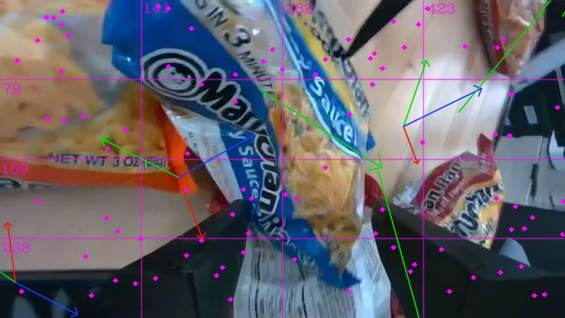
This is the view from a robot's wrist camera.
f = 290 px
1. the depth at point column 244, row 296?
Estimated at 11.9 centimeters.
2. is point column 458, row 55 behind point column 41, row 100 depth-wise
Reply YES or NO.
YES
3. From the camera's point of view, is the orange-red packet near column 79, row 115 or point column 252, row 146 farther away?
Point column 252, row 146 is further away.
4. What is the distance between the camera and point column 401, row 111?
Roughly 22.2 centimeters.
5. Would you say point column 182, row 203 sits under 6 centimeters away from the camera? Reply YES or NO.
NO
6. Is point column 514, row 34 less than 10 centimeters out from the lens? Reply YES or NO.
NO
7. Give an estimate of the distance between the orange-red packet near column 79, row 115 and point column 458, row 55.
31.4 centimeters
